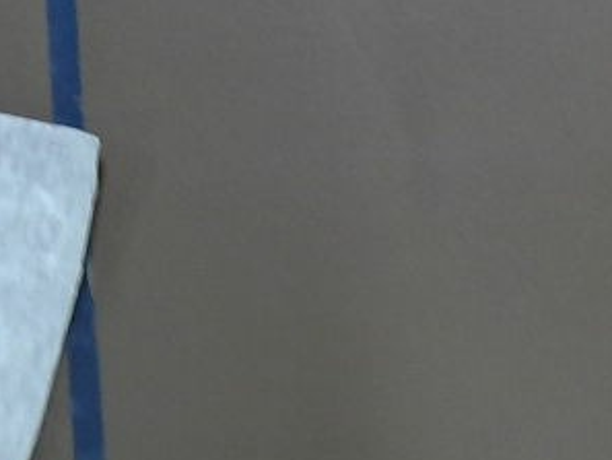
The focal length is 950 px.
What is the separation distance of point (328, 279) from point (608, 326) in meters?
0.086

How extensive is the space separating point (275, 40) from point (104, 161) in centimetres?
6.7

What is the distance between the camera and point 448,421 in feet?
0.955

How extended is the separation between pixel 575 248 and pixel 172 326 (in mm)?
127

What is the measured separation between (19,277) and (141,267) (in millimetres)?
39

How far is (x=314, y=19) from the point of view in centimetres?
30.1

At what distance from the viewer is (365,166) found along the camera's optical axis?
0.297 meters

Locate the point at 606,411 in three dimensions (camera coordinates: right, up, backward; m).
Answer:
(0.090, -0.054, -0.288)

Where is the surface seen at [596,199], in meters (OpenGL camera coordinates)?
(0.088, 0.009, -0.291)

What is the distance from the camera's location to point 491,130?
11.62 inches

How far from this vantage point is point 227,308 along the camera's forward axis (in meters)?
0.298

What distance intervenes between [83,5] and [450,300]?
0.150 metres

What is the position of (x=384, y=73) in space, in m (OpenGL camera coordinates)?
(0.025, 0.049, -0.298)

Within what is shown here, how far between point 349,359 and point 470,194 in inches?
2.49

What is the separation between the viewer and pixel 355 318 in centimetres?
29.5

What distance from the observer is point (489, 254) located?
0.293 meters

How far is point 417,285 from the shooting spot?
294mm

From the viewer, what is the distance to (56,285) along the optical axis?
29.9 cm
